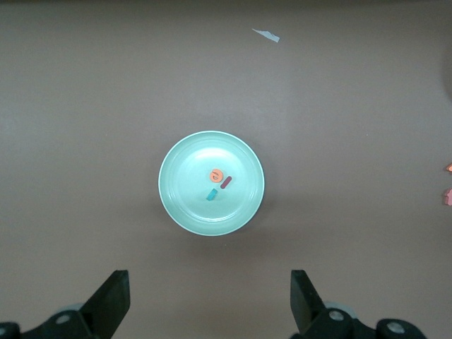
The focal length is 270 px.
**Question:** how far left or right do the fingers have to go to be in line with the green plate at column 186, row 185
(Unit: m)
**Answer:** 0.07 metres left

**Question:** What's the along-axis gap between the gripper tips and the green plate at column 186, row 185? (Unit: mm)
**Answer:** 370 millimetres

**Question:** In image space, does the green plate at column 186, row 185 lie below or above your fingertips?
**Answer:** above

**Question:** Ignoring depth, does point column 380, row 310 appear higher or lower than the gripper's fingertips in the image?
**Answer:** lower

